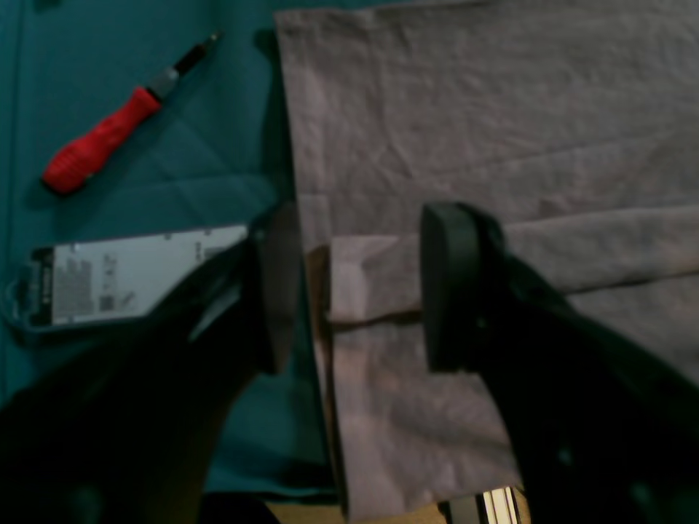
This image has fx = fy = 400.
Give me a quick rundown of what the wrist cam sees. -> A greyish-brown cloth lies on a teal surface, with part of it folded over. A red-handled tool and a case with a white printed label sit to its left. Dark, blurry gripper fingers reach in from the bottom of the view.
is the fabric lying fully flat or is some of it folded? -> partly folded over
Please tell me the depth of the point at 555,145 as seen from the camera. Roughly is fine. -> Its depth is about 22 centimetres.
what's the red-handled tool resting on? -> The red-handled tool is resting on the teal surface.
